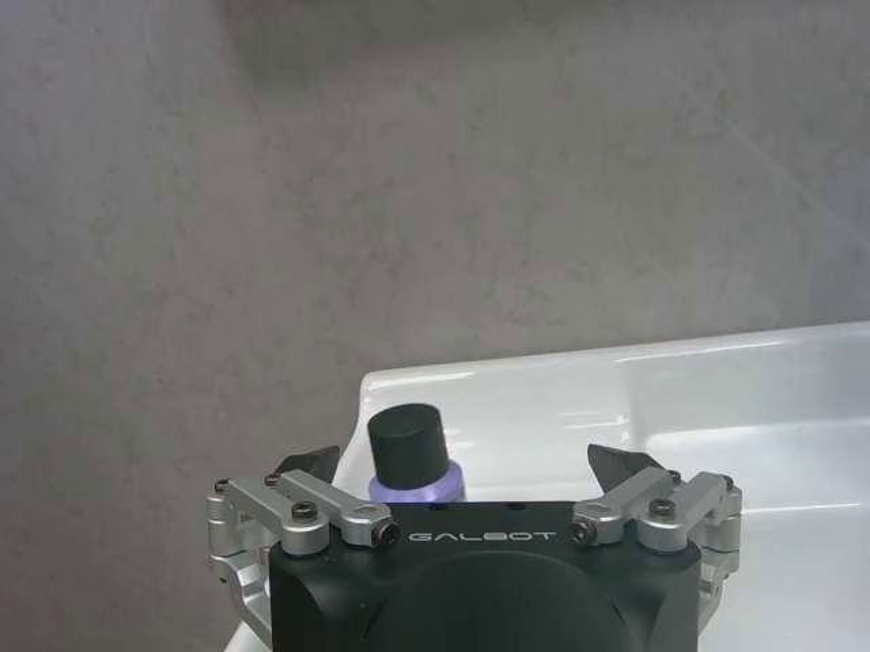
The black cap is roughly 0.03 m across.
Measured from the camera, the black cap is 0.22 m away.
